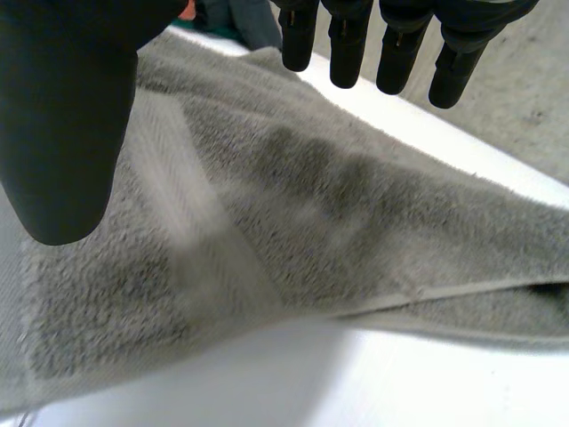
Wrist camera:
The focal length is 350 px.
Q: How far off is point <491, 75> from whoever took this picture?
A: Maybe 0.594 m.
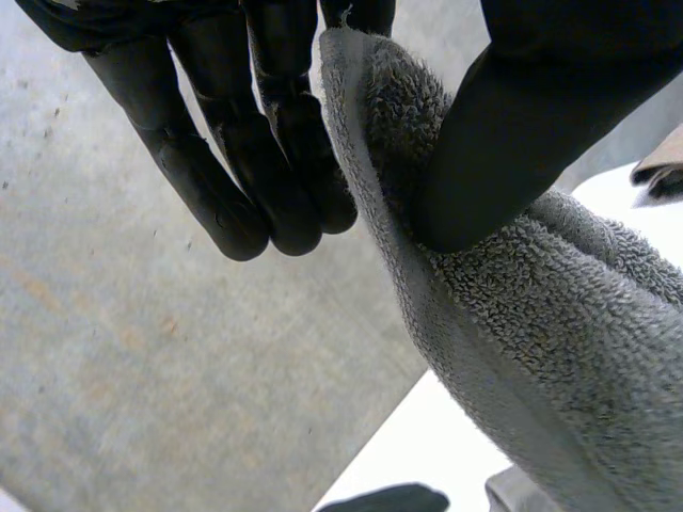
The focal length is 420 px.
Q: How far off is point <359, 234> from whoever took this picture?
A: Maybe 0.825 m.
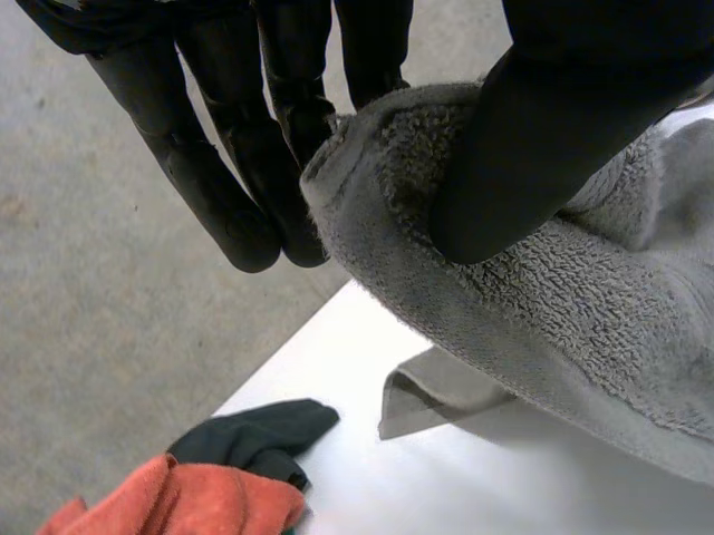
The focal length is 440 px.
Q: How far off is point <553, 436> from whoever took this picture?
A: Maybe 0.327 m.
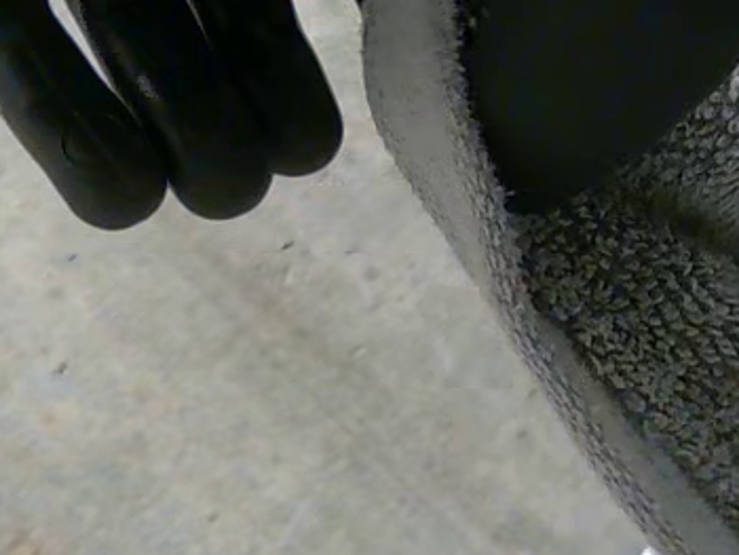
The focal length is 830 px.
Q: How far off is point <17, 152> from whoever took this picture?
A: Maybe 0.670 m.
